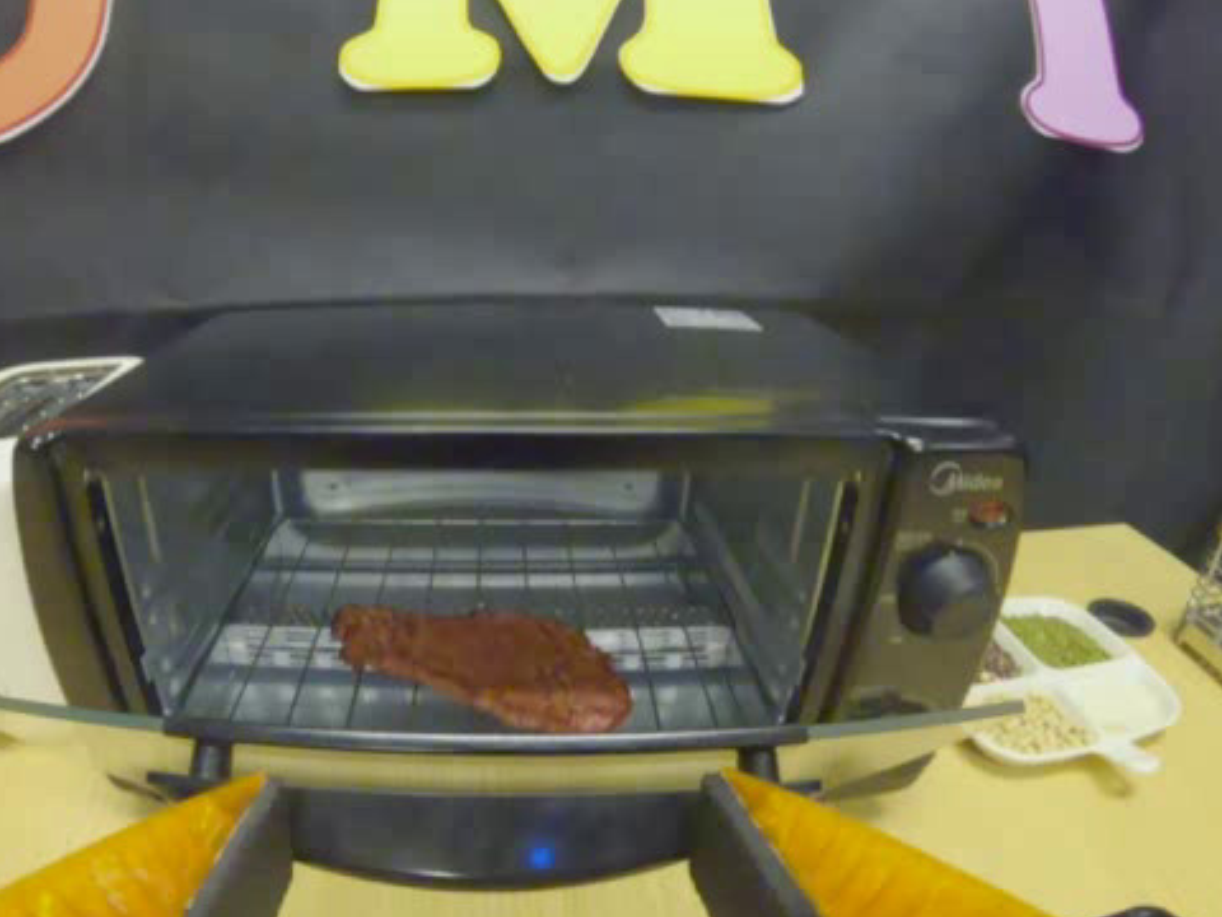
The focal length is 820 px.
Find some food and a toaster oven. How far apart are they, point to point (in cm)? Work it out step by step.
Food: at (502, 661), depth: about 30.7 cm
Toaster oven: at (151, 515), depth: about 29.1 cm
Offset in the image plane: about 14.7 cm
Depth offset = 30.7 - 29.1 = 1.6 cm
Distance = sqrt(offset in the image plane^2 + depth offset^2) = sqrt(14.7^2 + 1.6^2) = 14.8 cm
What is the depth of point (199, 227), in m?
0.54
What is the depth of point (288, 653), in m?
0.35
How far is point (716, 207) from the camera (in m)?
0.57
